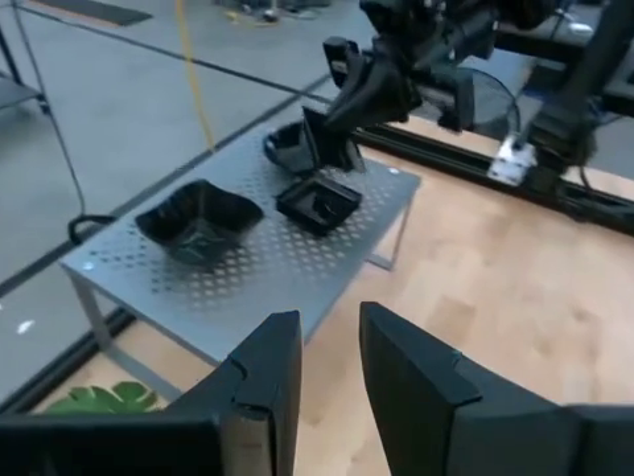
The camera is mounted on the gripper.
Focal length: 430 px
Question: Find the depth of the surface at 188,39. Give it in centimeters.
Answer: 361.4 cm

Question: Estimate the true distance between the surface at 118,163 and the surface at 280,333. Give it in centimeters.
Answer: 240.7 cm

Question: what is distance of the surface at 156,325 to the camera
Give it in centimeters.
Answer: 33.3 cm

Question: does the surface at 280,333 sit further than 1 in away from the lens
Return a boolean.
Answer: true

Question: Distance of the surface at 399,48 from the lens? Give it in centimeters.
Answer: 38.7 cm

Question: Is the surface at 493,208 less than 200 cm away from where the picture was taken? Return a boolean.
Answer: true

